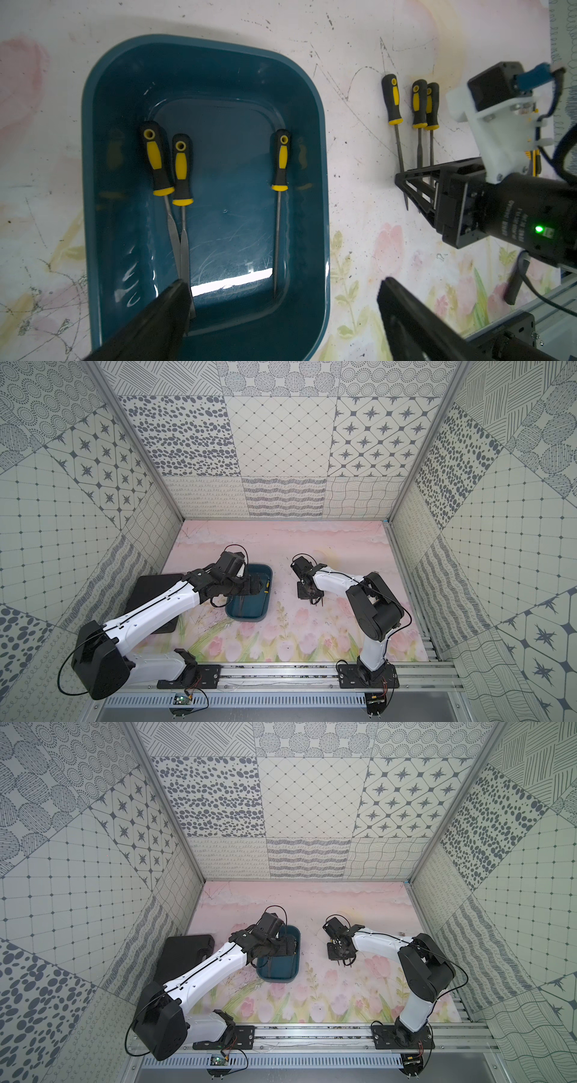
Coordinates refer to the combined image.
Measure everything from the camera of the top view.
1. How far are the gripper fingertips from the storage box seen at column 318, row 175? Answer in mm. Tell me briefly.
Estimated at 102 mm.
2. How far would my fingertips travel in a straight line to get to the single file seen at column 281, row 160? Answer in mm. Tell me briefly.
135 mm.
